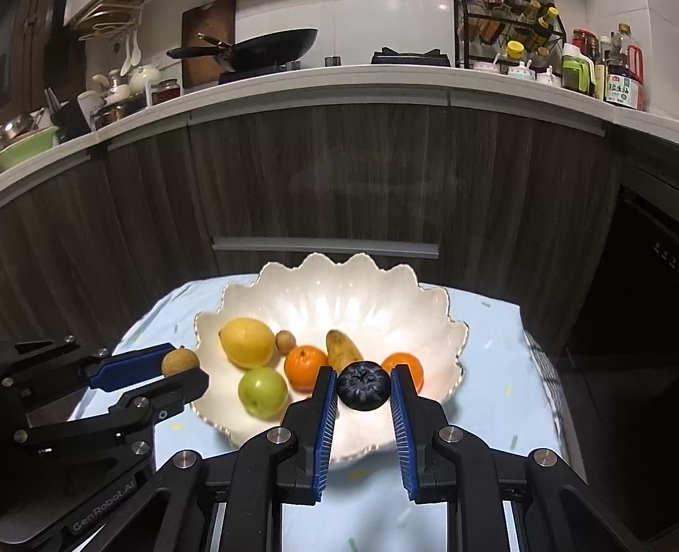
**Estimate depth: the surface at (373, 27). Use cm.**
It's roughly 86.2cm from the lens.

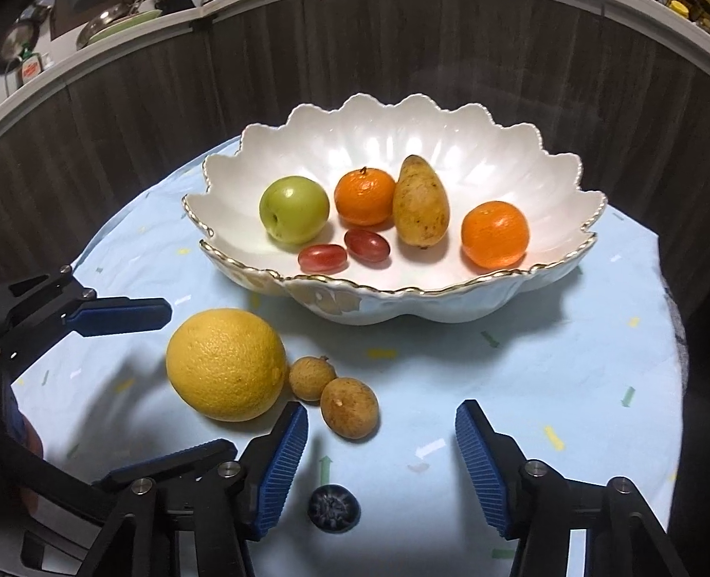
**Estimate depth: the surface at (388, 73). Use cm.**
It's roughly 53.3cm from the lens.

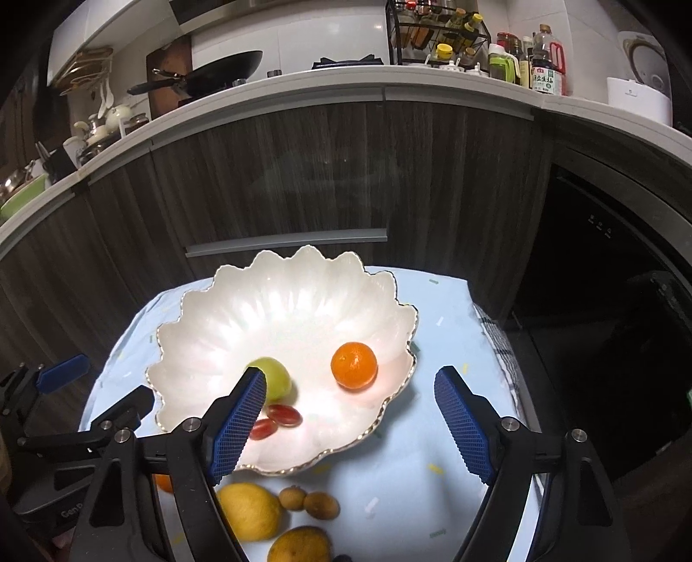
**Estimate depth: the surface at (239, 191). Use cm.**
It's roughly 56.0cm from the lens.

